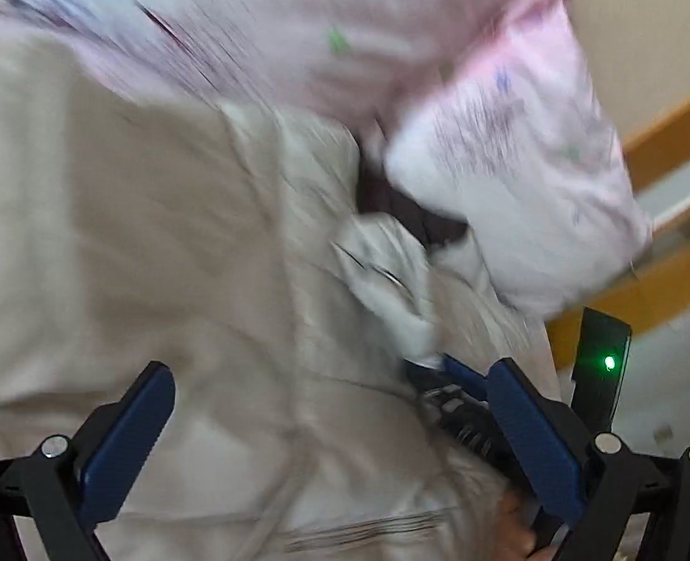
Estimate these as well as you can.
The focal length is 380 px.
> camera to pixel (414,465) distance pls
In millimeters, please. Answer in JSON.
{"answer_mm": 243}
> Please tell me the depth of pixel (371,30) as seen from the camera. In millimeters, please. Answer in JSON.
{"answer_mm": 308}
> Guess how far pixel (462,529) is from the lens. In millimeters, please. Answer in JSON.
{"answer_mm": 252}
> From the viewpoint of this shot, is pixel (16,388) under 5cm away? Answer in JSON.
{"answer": false}
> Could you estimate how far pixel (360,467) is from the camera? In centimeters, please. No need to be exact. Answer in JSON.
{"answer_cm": 21}
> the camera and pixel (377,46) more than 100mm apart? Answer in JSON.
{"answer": true}
